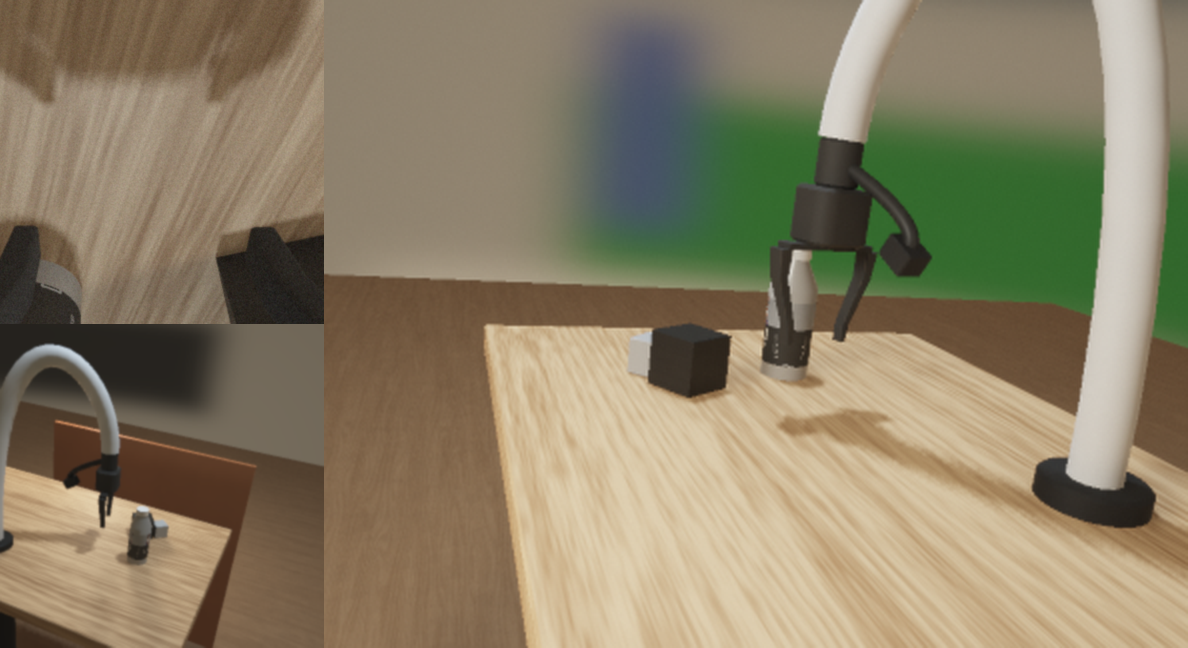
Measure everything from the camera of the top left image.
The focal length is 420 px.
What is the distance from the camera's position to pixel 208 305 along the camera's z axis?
0.241 meters

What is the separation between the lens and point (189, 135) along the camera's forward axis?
0.181 m

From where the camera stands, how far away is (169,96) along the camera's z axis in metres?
0.170

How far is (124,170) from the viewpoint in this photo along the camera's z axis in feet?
0.612

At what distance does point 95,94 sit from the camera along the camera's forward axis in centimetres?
16.5

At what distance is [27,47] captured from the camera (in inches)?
5.98

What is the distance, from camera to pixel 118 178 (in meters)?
0.188

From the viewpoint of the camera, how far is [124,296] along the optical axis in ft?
0.756

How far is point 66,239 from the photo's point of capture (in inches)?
8.04
